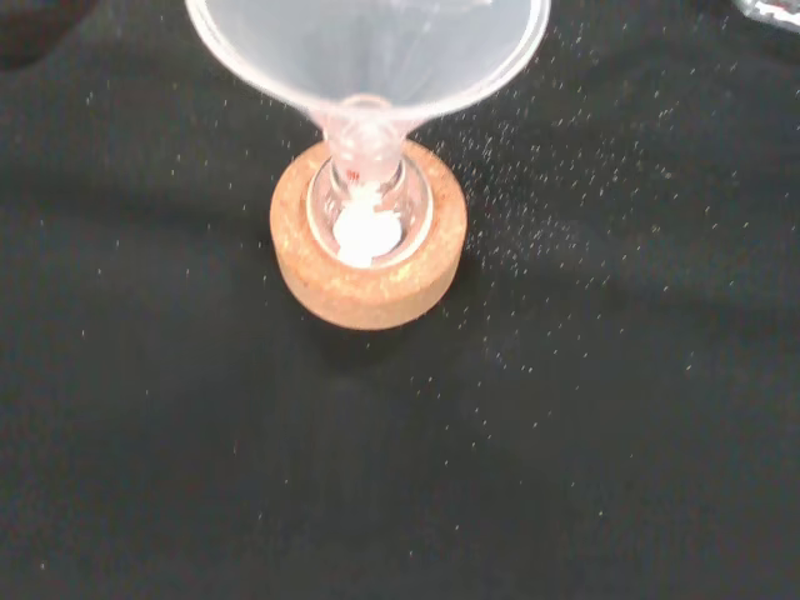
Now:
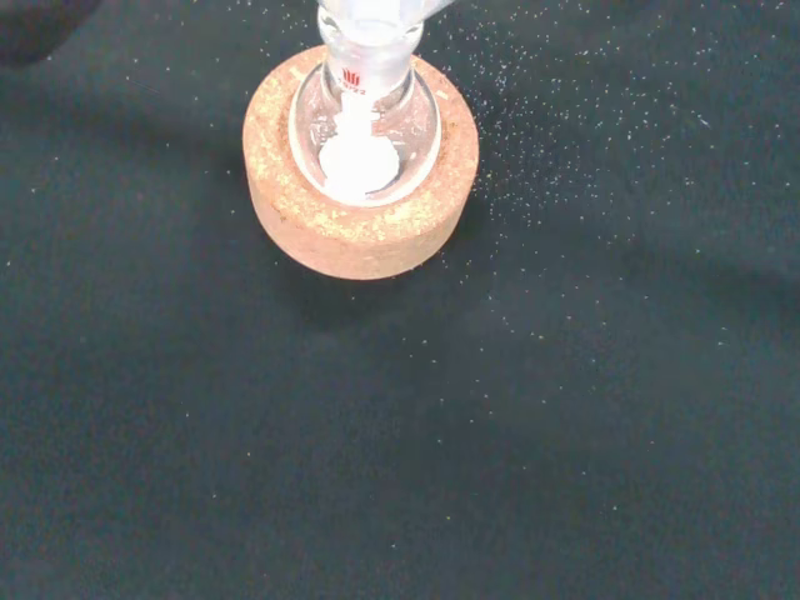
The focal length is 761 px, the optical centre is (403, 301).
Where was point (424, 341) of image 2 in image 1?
[430, 379]
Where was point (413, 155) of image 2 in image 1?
[412, 222]
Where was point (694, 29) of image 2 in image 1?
[656, 93]
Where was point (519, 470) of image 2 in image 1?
[516, 486]
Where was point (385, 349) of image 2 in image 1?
[397, 387]
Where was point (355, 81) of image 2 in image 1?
[356, 177]
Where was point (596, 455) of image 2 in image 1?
[583, 470]
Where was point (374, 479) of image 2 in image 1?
[392, 498]
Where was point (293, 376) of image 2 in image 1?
[320, 415]
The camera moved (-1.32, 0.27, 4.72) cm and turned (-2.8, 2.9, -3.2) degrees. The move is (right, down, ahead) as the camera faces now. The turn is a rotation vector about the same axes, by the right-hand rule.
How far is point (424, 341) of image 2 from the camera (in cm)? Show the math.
Same point in image 1: (430, 379)
Lens distortion: small
Without the rotation = (430, 379) rotated by (2.8, -2.9, 3.2) degrees = (388, 342)
Parallax in x = 388 - 424 = -36 px
Pixels from centre = 388 - 403 = -15 px
Depth = (focal length × move right - pixels from centre × move ahead) / parallax = (761 × (-1.32) - (-15) × 4.72) / (-36) = (-1004.52 - (-70.8)) / (-36) = -933.72 / (-36) = 25.9 cm
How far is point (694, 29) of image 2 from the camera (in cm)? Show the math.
Same point in image 1: (656, 93)
Lens distortion: small
Without the rotation = (656, 93) rotated by (2.8, -2.9, 3.2) degrees = (629, 70)
Parallax in x = 629 - 694 = -65 px
Pixels from centre = 629 - 403 = 226 px
Depth = (focal length × move right - pixels from centre × move ahead) / parallax = (761 × (-1.32) - 226 × 4.72) / (-65) = (-1004.52 - 1066.72) / (-65) = -2071.24 / (-65) = 31.9 cm
